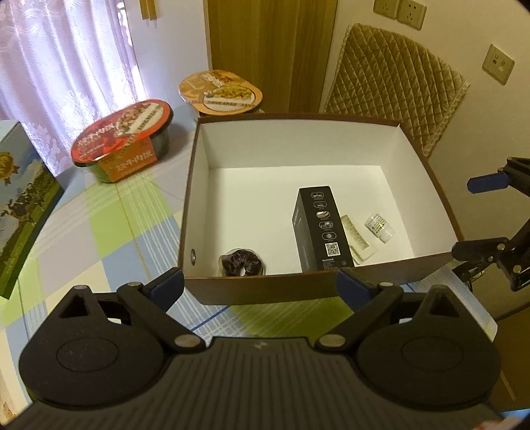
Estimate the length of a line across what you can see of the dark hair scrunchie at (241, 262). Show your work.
Actual size: about 5.7 cm
Opposite edges: (218, 262), (263, 262)
Size in pixels = 263 - 218 = 45 px
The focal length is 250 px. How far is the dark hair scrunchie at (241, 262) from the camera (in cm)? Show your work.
Depth = focal length * actual size / size in pixels = 250 * 5.7 / 45 = 31.7 cm
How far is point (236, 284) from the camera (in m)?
0.23
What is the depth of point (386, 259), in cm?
34.7
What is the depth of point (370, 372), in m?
0.04
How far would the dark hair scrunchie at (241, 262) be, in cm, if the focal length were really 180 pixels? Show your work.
Depth = focal length * actual size / size in pixels = 180 * 5.7 / 45 = 22.8 cm
